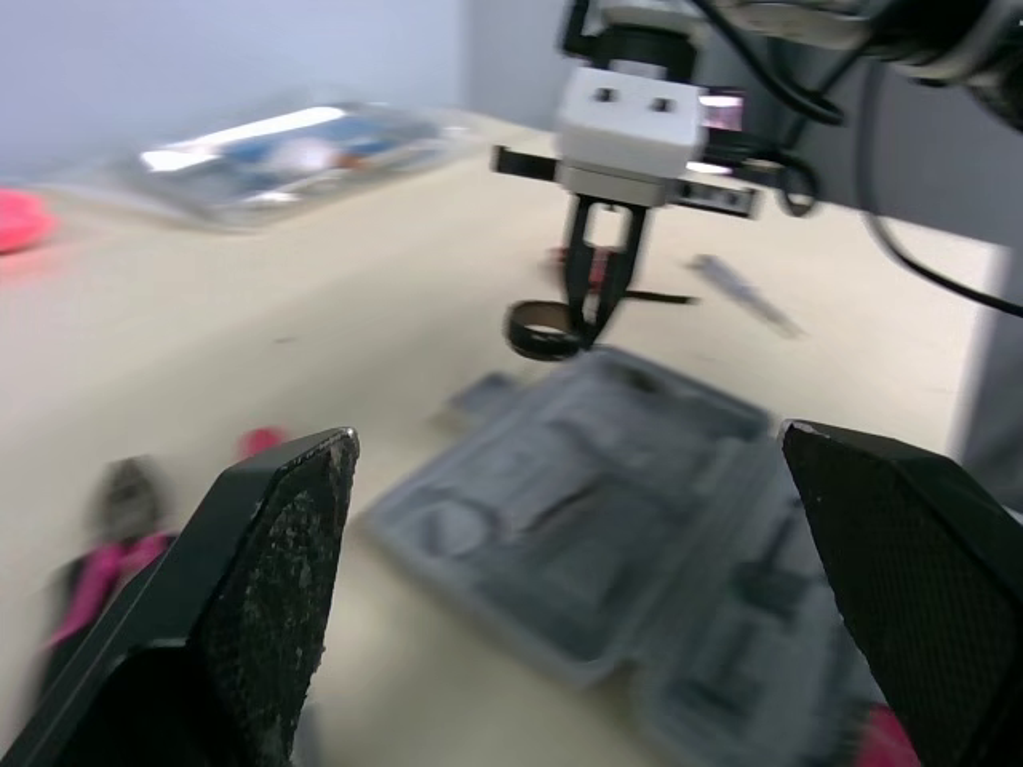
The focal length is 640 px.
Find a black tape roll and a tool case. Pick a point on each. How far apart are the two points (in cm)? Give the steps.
Black tape roll: pixel (537, 326), depth ≈ 31.8 cm
Tool case: pixel (616, 520), depth ≈ 27.8 cm
Gap across the image ≈ 9.4 cm
Depth gap = 31.8 − 27.8 = 4.0 cm
Distance = √(gap across the image² + depth gap²) = √(9.4² + 4.0²) = 10.2 cm
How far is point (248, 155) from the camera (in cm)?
64.1
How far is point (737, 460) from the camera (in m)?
0.31
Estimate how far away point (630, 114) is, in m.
0.22
